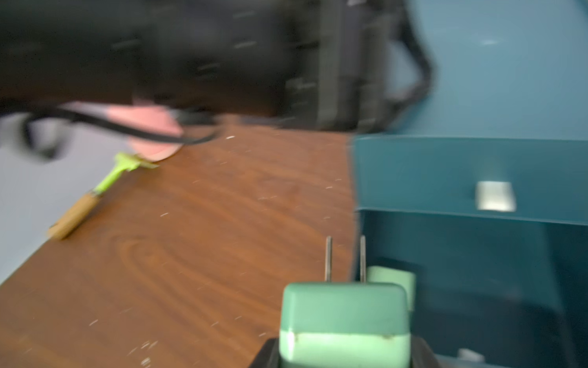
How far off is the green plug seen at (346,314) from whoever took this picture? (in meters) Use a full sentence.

The green plug seen at (346,314) sits 0.074 m from the camera.

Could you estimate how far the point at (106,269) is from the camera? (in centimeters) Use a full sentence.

The distance between the lens and the point at (106,269) is 44.1 cm.

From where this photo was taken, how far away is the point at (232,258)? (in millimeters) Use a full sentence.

Measured from the camera, the point at (232,258) is 397 mm away.

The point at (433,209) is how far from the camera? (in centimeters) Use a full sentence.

The depth of the point at (433,209) is 18.8 cm.

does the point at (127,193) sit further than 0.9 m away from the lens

no

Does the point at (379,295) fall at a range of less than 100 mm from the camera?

yes

